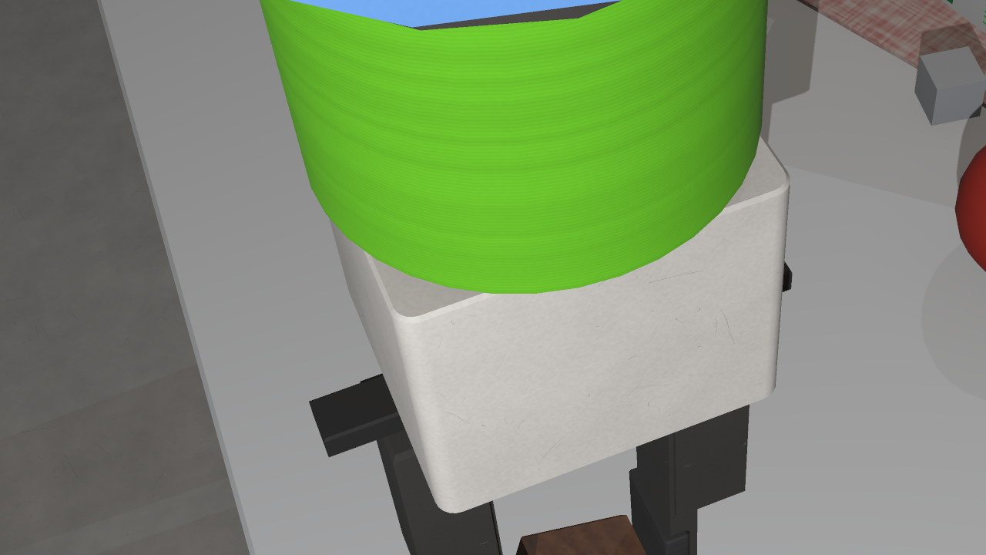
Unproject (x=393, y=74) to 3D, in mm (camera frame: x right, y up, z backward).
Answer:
(-13, 26, -202)

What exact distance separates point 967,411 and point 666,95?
39.0 cm

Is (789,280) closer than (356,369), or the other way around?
(789,280)

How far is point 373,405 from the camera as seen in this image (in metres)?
0.294

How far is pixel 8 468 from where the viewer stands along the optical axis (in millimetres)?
1468

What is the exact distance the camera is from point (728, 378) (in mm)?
277

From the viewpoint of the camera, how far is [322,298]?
24.66 inches

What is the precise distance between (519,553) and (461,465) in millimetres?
119

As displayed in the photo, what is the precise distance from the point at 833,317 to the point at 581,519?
12.7 centimetres

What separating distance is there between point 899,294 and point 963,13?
15.5 centimetres

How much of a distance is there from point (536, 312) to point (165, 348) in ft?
4.387

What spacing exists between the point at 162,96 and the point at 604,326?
49.3cm

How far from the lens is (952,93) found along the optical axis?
63.6 cm

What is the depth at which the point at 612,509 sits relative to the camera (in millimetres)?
553

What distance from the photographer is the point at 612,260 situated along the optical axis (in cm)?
22.9

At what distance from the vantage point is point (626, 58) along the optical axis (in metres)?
0.200

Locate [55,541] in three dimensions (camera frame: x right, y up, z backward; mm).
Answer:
(-390, -235, -1413)

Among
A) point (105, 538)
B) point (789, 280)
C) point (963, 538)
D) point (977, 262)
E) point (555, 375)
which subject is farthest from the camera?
point (105, 538)

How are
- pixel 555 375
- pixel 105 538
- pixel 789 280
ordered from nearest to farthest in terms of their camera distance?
pixel 555 375 < pixel 789 280 < pixel 105 538

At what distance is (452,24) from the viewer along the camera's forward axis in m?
0.186

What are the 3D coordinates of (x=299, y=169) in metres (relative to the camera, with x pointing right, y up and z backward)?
(-0.082, 0.046, -0.672)

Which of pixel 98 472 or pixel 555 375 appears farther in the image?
pixel 98 472
